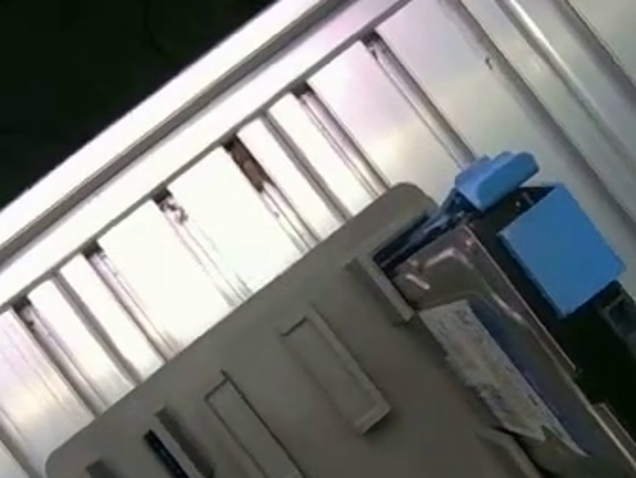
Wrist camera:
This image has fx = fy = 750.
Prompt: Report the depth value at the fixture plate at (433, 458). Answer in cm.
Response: 32.1 centimeters

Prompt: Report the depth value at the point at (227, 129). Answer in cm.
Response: 34.6 centimeters

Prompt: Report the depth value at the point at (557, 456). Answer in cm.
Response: 25.2 centimeters

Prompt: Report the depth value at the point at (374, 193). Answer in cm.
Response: 34.5 centimeters

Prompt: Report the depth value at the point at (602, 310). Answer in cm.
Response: 18.5 centimeters

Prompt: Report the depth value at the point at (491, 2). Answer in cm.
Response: 35.8 centimeters

